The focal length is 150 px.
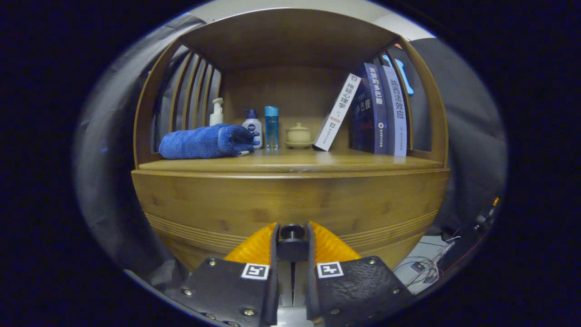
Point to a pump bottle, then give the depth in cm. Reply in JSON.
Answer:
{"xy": [217, 113], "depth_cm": 37.1}

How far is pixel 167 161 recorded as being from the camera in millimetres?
196

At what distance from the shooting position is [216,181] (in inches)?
5.81

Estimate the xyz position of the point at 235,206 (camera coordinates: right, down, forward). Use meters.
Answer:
(-0.065, 0.048, 0.153)

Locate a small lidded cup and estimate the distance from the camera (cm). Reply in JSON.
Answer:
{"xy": [298, 135], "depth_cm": 39.4}

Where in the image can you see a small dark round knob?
(292, 232)

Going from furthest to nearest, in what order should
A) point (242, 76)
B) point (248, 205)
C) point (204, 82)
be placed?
1. point (242, 76)
2. point (204, 82)
3. point (248, 205)

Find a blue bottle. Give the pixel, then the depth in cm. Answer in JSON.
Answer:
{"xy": [271, 127], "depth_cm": 41.3}

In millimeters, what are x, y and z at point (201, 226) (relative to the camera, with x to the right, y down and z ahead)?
(-123, 88, 157)

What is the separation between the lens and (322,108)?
0.483 metres

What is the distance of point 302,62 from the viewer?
1.332 ft

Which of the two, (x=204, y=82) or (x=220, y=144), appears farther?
(x=204, y=82)

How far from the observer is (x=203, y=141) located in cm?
19.9

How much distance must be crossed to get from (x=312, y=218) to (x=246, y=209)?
0.245 feet

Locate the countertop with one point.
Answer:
(290,162)

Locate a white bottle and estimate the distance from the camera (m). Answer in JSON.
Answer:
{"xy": [253, 127], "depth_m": 0.419}

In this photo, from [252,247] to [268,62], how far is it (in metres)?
0.597

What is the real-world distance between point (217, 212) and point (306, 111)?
1.505 ft

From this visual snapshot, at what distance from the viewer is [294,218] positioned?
6.23 inches

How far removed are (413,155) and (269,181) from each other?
310 mm

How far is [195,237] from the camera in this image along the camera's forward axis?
0.522 ft

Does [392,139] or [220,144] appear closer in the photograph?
[220,144]

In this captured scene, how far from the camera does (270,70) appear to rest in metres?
0.437
